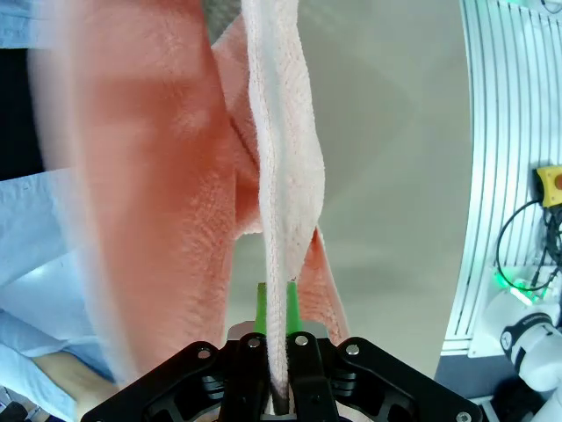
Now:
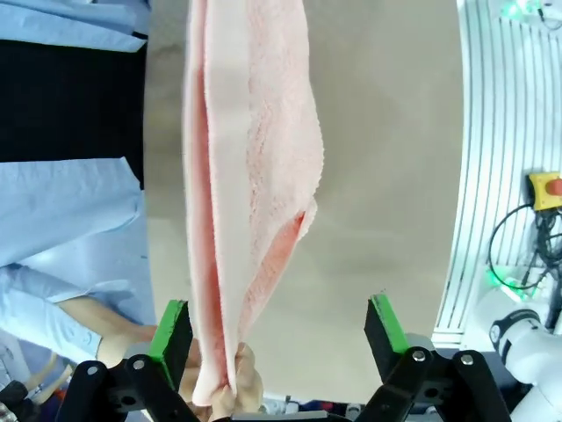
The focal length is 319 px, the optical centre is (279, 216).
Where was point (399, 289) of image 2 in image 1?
[405, 303]
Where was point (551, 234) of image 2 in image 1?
[560, 230]
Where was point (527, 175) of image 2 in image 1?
[534, 169]
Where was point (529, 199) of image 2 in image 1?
[537, 194]
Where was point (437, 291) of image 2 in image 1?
[446, 302]
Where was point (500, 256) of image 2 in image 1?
[508, 256]
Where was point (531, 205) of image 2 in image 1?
[539, 201]
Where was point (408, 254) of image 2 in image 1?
[414, 265]
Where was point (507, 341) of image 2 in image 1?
[521, 349]
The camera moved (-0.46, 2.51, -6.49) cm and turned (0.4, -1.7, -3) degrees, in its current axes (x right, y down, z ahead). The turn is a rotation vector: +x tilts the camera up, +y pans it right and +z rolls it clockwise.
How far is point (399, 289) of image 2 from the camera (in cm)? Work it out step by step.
Match in image 1: (405, 303)
Lens distortion: too large to triangulate
Depth by eye ≈ 54.2 cm
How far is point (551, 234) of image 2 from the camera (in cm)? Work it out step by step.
Match in image 1: (560, 230)
Lens distortion: too large to triangulate
Depth by eye ≈ 57.3 cm
